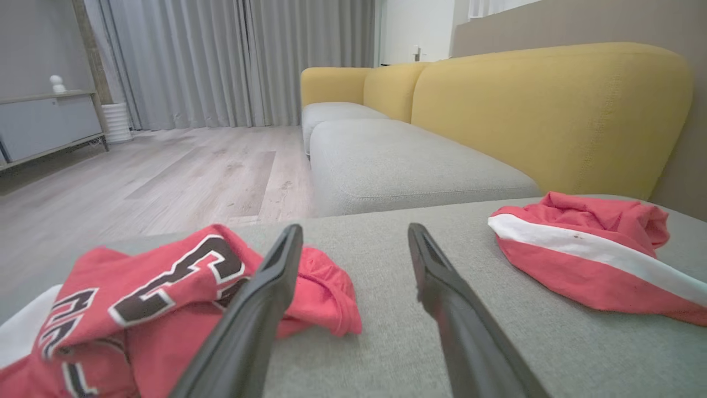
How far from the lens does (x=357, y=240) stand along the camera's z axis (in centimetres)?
35.4

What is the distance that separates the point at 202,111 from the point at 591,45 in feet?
11.870

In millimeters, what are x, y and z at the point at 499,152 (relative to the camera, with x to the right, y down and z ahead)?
(489, -199, 902)

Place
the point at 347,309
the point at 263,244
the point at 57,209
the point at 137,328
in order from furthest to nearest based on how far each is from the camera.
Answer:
the point at 57,209 > the point at 263,244 > the point at 347,309 > the point at 137,328

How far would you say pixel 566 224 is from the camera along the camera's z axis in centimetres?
27.1

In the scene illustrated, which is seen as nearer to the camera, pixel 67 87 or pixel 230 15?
pixel 67 87

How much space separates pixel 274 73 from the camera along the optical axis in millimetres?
3216

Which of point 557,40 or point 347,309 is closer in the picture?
point 347,309

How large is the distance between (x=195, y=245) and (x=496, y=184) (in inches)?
26.62

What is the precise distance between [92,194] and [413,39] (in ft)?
8.059

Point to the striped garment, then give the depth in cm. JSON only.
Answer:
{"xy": [580, 260], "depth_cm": 24.4}

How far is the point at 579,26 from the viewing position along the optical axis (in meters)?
0.911

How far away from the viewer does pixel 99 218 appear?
1193 millimetres

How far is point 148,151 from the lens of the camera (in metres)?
2.259

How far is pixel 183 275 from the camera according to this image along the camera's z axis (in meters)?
0.172

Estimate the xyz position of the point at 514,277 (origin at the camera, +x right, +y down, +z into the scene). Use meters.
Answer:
(0.168, 0.069, 0.280)

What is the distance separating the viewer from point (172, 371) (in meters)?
0.158

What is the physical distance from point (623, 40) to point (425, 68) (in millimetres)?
893
